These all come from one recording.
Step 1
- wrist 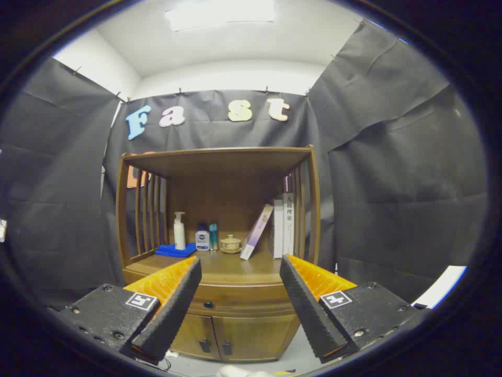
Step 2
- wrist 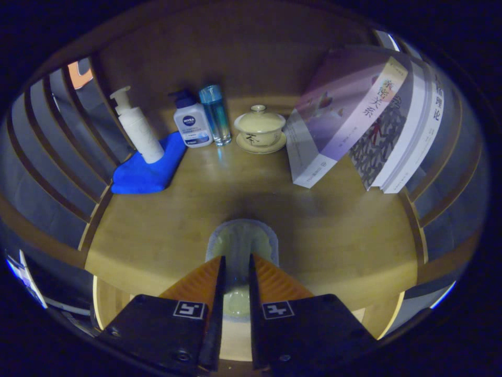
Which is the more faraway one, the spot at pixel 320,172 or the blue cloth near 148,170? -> the blue cloth near 148,170
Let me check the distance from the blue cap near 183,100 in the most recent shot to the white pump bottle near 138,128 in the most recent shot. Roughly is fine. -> 10 cm
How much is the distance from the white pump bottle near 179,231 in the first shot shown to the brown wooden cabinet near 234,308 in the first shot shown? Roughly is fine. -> 42 cm
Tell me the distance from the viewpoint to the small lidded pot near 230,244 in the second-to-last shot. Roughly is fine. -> 63 cm
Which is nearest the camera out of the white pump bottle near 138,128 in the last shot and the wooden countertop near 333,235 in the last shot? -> the wooden countertop
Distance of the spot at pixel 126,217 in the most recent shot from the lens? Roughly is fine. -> 21 cm
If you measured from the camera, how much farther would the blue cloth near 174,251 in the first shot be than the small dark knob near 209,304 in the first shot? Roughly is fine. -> 23 cm
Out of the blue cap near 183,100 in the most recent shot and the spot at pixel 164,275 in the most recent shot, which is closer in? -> the spot at pixel 164,275 in the most recent shot
